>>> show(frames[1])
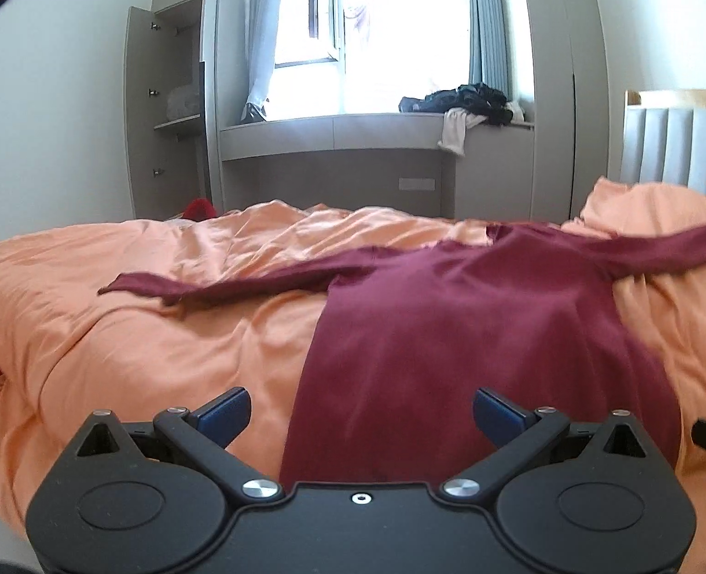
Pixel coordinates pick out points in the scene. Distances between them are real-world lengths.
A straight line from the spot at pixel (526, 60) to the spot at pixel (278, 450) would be 225.4 cm long.
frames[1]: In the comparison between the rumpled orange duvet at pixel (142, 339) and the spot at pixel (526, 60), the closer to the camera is the rumpled orange duvet at pixel (142, 339).
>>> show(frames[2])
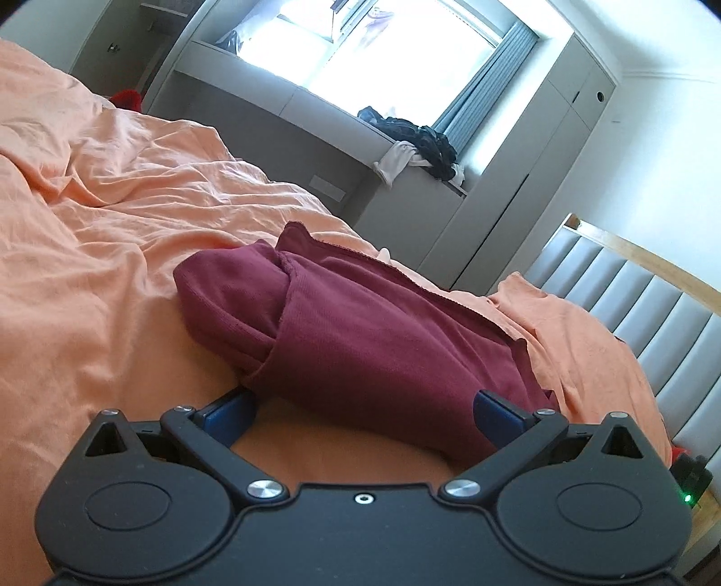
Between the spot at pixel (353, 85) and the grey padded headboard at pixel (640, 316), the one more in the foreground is the grey padded headboard at pixel (640, 316).
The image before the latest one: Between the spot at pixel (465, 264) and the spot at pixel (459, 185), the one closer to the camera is the spot at pixel (465, 264).
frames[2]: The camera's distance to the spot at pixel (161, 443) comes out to 8.0 cm.
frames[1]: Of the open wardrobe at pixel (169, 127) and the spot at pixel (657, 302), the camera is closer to the spot at pixel (657, 302).
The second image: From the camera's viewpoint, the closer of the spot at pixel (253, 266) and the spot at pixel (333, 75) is the spot at pixel (253, 266).
